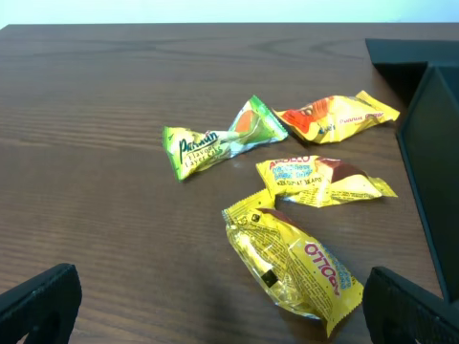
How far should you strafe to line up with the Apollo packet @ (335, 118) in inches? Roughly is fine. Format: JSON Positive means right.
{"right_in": 5}
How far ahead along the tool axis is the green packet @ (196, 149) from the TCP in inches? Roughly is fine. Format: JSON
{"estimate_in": 8}
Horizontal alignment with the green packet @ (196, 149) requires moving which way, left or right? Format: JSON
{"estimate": "left"}
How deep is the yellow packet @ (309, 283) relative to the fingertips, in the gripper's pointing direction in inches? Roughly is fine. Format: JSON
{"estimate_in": 3}
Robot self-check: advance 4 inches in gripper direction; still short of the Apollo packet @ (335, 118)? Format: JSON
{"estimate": true}
